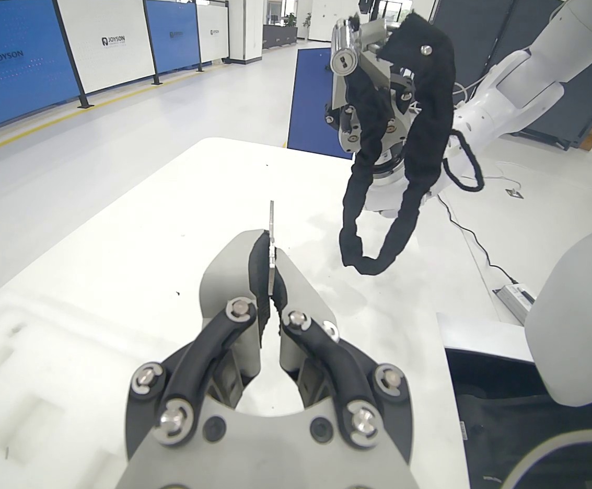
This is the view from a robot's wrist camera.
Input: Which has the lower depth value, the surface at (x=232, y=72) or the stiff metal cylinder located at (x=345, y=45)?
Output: The stiff metal cylinder located at (x=345, y=45)
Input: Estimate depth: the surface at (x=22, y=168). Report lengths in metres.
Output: 1.545 metres
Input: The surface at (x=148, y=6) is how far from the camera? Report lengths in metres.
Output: 3.021 metres
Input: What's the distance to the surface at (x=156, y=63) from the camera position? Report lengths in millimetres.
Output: 3431 millimetres
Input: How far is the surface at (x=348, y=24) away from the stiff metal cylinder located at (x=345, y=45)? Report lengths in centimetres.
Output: 2.7 centimetres
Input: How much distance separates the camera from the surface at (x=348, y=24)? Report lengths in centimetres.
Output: 18.8 centimetres
